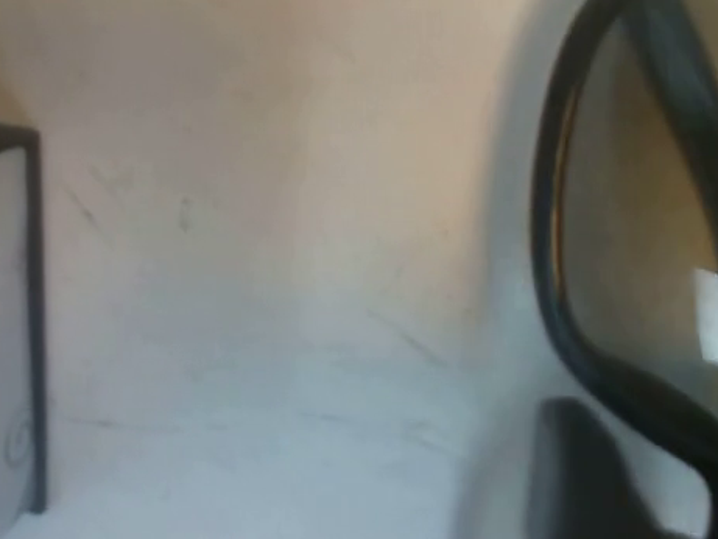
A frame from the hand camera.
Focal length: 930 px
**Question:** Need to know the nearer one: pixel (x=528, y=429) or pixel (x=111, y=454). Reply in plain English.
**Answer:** Looks like pixel (x=528, y=429).

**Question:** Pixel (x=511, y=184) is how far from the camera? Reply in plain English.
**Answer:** It's 13.5 centimeters away.

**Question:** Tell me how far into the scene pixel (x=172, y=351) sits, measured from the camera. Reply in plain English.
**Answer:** Roughly 15.0 centimeters.

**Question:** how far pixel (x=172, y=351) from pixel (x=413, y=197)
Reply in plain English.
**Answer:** ~4.7 centimeters

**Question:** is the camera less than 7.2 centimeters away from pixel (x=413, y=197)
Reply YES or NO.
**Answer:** NO

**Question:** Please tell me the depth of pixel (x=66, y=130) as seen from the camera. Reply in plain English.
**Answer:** It's roughly 14.4 centimeters from the lens.

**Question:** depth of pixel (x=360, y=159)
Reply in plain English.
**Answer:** That's 13.6 centimeters.

